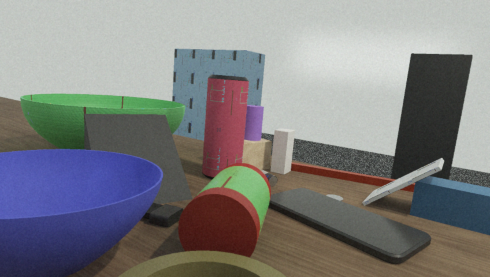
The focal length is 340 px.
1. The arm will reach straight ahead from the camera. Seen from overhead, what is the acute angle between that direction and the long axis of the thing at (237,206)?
9 deg
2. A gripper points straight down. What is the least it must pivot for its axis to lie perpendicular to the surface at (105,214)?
78 deg
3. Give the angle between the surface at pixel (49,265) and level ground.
49 deg
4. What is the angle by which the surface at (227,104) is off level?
90 deg
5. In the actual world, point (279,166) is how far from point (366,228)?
20 cm
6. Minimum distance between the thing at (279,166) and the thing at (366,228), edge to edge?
8 cm
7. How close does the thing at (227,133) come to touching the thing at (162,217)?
12 cm
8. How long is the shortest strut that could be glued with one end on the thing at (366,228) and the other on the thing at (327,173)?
10 cm
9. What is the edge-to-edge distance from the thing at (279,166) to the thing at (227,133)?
5 cm
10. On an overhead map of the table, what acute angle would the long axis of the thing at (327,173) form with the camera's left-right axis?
22 deg
